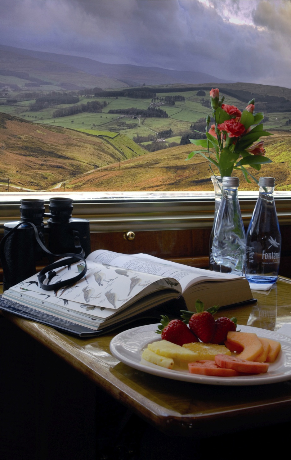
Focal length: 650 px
Q: real length of the pineapple slice at (172, 351)?
A: That's around 2.5 inches.
Q: Need the papaya slice at (241, 364)'s length.
A: Around 2.5 inches, longest side.
Q: The flower bouquet: how wide?
A: Something like 6.5 inches.
Q: I'm curious how wide the glass water bottle at (263, 236) is.
A: I'd put it at 2.5 inches.
Q: What's the real length of the book page at (101, 285), longest dimension?
A: I'd put the book page at (101, 285) at 10.1 inches.
Q: how big is the clear glass vase lengthwise
A: That's around 7.3 inches.
Q: What's the end-to-end length of the glass water bottle at (263, 236)?
A: 7.9 inches, roughly.
